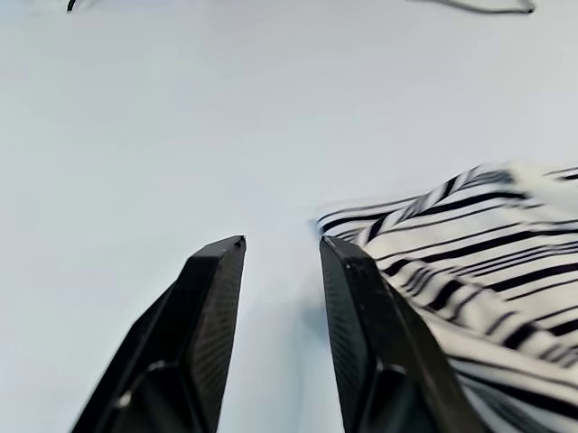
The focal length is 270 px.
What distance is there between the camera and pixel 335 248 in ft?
0.267

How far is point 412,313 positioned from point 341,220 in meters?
0.098

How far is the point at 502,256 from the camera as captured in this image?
141mm

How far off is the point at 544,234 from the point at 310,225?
0.411ft

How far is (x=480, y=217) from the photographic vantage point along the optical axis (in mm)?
152

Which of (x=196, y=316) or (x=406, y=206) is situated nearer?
(x=196, y=316)

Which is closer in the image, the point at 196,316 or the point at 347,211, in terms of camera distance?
the point at 196,316

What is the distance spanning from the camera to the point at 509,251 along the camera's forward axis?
0.466ft

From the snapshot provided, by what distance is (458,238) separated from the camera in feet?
0.484

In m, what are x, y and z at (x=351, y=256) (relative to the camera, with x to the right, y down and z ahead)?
(0.017, 0.007, 0.075)

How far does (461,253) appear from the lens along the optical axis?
143 millimetres

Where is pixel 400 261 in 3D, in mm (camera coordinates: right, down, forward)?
(57, 16, 142)

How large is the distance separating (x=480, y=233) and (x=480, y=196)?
0.079 ft

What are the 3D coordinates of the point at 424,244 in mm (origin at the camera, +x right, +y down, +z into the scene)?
(72, 7, 147)

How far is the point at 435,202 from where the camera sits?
15.9 centimetres

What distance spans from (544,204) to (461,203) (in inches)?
1.75

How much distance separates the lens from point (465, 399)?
54 mm

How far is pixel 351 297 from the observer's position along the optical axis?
0.063 meters

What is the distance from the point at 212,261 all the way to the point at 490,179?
0.169 m

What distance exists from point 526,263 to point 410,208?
0.201 feet
